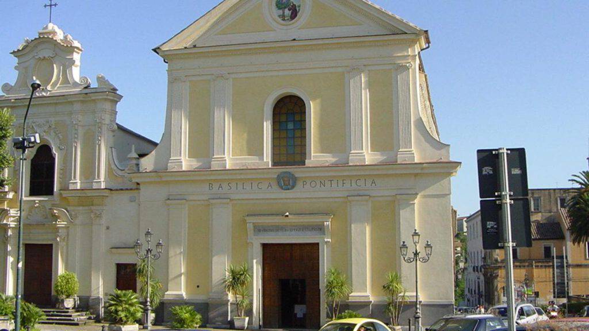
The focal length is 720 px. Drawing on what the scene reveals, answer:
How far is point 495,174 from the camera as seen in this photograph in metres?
9.75

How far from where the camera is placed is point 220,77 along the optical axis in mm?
31125

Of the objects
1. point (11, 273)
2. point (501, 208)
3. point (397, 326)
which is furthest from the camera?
point (11, 273)

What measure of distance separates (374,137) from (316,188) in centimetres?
321

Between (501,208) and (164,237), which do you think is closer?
(501,208)

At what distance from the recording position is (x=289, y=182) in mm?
29641

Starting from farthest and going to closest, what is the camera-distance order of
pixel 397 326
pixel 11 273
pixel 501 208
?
pixel 11 273 > pixel 397 326 > pixel 501 208

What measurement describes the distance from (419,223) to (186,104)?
1121cm

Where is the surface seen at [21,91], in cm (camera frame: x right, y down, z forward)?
(-1292, -350, 3403)

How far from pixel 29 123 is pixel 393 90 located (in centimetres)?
1715

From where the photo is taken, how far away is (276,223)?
29.7 meters

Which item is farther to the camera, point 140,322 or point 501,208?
point 140,322

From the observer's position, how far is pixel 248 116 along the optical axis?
3077 centimetres

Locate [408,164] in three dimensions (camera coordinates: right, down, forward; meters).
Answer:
(4.52, -0.06, 28.61)

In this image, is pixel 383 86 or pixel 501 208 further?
pixel 383 86

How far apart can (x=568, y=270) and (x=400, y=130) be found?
42.9 meters

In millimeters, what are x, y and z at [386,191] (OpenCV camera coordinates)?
(3722, 1055, 28984)

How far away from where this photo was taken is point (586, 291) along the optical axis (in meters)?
64.6

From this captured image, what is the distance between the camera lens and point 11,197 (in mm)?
33312

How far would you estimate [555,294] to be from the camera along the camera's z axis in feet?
214

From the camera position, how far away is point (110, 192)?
32125 millimetres

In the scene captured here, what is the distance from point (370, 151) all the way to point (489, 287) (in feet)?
176

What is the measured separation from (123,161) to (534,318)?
19.4m
